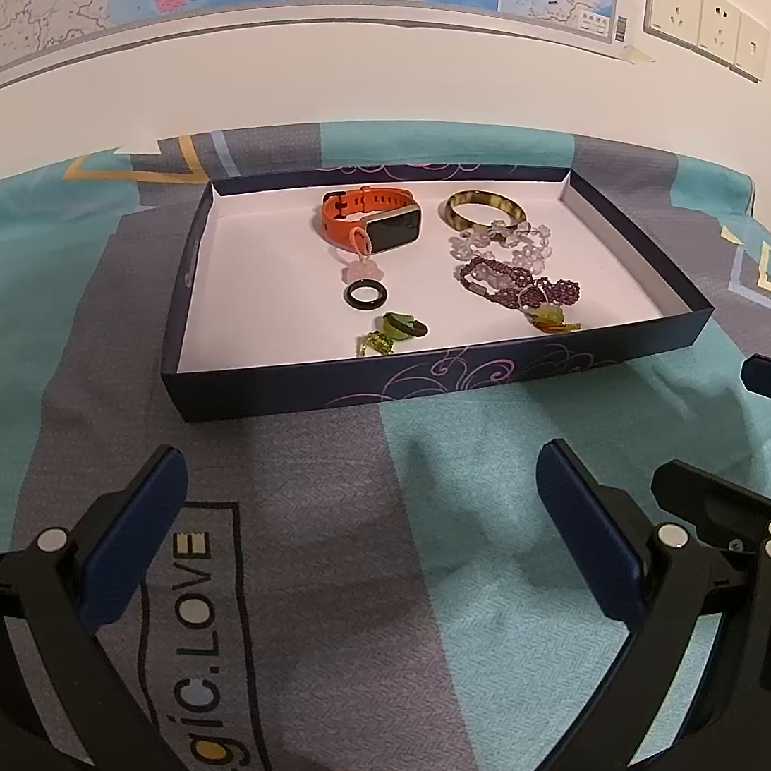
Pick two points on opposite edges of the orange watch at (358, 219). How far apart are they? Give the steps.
Actual size ≈ 6.3 cm
Endpoints: (320, 219), (420, 219)
Size in the image = 420 - 320 = 100 px
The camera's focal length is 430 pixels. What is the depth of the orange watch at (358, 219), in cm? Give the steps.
Distance = focal length × actual size / size in the image = 430 × 6.3 / 100 = 27.1 cm
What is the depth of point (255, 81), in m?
0.318
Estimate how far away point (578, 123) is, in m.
0.374
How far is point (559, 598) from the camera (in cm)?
12.1
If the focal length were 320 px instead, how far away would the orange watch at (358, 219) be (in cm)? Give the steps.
Distance = focal length × actual size / size in the image = 320 × 6.3 / 100 = 20.2 cm
